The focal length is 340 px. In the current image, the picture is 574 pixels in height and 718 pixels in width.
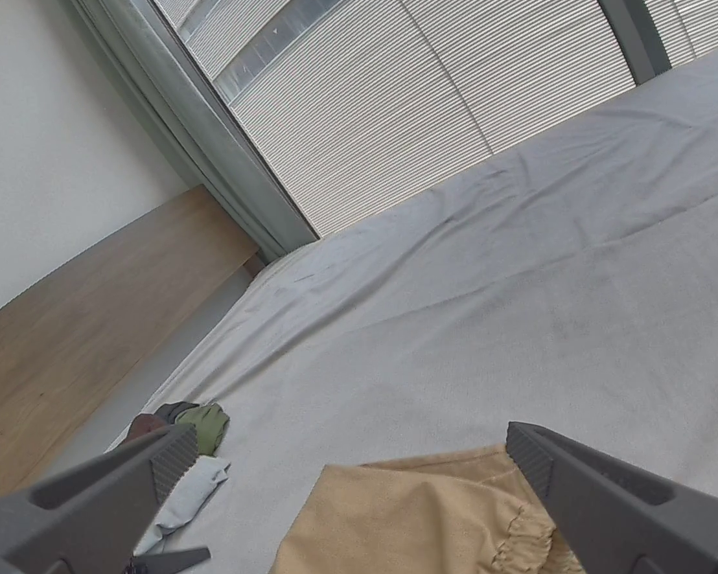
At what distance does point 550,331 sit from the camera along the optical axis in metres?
0.313

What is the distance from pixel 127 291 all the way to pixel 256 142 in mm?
783

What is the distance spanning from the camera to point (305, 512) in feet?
0.876

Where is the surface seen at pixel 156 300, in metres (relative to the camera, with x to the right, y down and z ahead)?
(-0.675, 0.054, 1.015)

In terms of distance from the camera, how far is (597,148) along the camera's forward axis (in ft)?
1.776

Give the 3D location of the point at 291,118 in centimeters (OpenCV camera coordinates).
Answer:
(-26.0, -64.9, 119.0)

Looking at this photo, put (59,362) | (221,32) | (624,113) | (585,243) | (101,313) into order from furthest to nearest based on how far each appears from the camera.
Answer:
(221,32)
(101,313)
(59,362)
(624,113)
(585,243)

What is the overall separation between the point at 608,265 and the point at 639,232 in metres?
0.066

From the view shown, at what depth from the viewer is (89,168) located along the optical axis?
98.5 centimetres

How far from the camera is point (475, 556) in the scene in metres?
0.160

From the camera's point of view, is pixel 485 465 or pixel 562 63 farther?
pixel 562 63

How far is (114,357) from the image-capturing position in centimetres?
85.1

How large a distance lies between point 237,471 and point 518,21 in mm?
1287

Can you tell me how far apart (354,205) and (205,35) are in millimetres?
972

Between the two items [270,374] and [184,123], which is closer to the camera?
[270,374]

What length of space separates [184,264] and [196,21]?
1.031 meters

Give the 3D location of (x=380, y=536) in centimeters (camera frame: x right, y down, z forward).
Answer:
(1.6, 18.2, 21.5)

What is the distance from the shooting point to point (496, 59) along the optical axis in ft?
2.824

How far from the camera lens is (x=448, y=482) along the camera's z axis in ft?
0.725

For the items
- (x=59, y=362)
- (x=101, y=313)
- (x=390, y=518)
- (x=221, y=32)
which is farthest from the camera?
(x=221, y=32)

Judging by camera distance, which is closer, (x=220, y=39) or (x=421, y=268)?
(x=421, y=268)

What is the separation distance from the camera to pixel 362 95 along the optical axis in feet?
3.481

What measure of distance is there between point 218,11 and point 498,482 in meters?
1.615
